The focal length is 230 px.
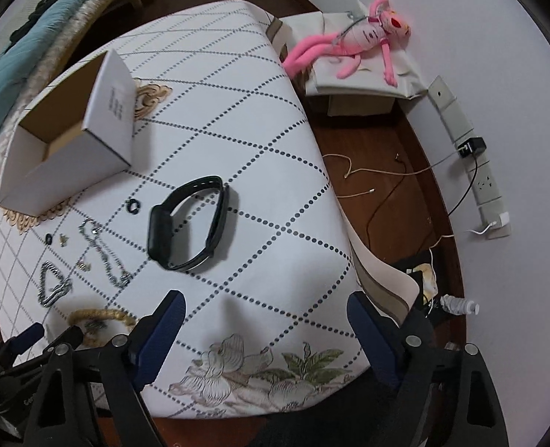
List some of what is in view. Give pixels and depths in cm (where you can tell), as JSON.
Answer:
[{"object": "table", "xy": [253, 136], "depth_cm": 18.2}, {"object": "fitness band", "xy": [190, 227]}, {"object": "power strip", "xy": [485, 188]}, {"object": "pink plush toy", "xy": [356, 40]}]

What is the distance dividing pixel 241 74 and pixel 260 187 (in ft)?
0.432

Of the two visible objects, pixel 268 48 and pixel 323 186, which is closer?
pixel 323 186

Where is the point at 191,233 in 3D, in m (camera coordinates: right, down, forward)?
(-0.064, 0.008, 0.166)

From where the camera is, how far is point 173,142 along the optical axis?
0.182 meters

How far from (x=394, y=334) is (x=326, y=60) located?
0.676 meters

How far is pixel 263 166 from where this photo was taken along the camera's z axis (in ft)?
0.581

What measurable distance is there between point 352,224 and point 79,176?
61.3 centimetres

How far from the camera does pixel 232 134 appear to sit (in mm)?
183

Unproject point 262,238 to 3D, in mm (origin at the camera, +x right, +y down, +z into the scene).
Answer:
(-9, 11, 166)

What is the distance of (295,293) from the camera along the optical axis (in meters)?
0.159

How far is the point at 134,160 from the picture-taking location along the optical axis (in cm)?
17.9

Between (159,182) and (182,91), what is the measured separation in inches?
4.15

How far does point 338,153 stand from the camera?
0.654 m

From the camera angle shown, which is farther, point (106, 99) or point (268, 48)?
point (268, 48)

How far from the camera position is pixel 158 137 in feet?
0.602

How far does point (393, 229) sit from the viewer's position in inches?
24.12

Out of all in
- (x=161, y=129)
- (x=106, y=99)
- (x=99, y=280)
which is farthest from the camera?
(x=161, y=129)
